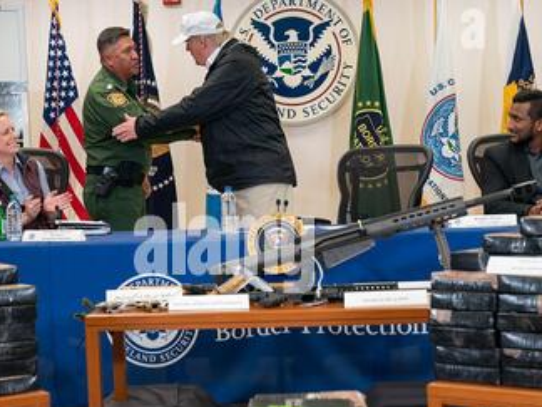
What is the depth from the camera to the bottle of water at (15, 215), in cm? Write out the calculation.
Edge pixels: (14, 194), (13, 241)
Real span parallel to the image plane ~ 19.2 cm
Span in pixels = sqrt((14 - 13)**2 + (241 - 194)**2) = 47 px
Focal length ~ 1000 px
Distance = focal length * real span / span in pixels = 1000 * 19.2 / 47 = 408.5 cm
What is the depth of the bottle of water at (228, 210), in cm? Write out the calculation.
Edge pixels: (229, 186), (230, 233)
Real span parallel to the image plane ~ 20.6 cm
Span in pixels = sqrt((230 - 229)**2 + (233 - 186)**2) = 47 px
Distance = focal length * real span / span in pixels = 1000 * 20.6 / 47 = 438.3 cm
